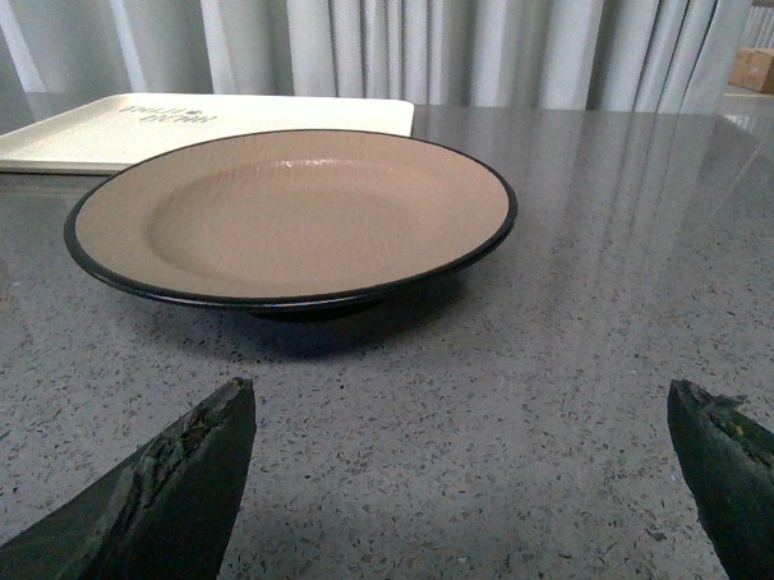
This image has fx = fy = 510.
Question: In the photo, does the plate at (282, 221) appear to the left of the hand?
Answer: Yes

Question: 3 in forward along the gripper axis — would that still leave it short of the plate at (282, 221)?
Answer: Yes

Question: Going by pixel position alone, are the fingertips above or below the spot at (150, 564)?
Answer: Above

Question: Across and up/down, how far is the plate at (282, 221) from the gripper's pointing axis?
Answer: 3.3 in to the left and 2.0 in down

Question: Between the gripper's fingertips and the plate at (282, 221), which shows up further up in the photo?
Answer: The plate at (282, 221)

